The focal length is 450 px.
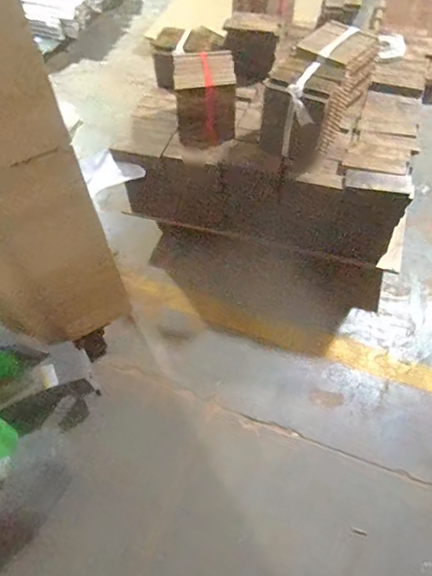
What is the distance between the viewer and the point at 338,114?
1373mm

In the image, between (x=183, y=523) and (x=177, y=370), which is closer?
(x=183, y=523)

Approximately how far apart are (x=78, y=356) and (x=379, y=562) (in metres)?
1.13

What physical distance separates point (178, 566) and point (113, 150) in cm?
141.3

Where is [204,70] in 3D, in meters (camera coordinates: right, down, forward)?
(-0.038, -0.729, 1.516)

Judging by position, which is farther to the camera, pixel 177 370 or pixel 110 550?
pixel 177 370

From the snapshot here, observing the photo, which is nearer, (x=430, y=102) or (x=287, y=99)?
(x=287, y=99)

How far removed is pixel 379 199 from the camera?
1.38 meters

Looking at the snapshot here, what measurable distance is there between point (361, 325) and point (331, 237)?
37.7cm

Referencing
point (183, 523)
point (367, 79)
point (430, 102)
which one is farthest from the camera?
point (430, 102)

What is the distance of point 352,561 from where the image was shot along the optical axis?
1.42 m

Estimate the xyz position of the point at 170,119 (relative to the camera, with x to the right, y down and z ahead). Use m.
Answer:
(-0.165, -0.615, 1.655)

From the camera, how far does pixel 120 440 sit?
5.127ft

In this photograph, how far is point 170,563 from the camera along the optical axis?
143.6cm

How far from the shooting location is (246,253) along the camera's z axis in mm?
1708

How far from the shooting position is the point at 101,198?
1869mm

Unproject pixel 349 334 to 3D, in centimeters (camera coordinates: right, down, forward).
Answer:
(48.9, 17.1, 165.6)

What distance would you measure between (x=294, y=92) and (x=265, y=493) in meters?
1.26

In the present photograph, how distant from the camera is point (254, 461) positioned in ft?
4.99

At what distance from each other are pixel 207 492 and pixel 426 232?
1340 millimetres

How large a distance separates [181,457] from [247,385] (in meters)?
0.34

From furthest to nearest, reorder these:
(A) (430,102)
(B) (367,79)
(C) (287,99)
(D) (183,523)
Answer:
(A) (430,102) → (B) (367,79) → (D) (183,523) → (C) (287,99)

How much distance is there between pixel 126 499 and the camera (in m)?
1.49
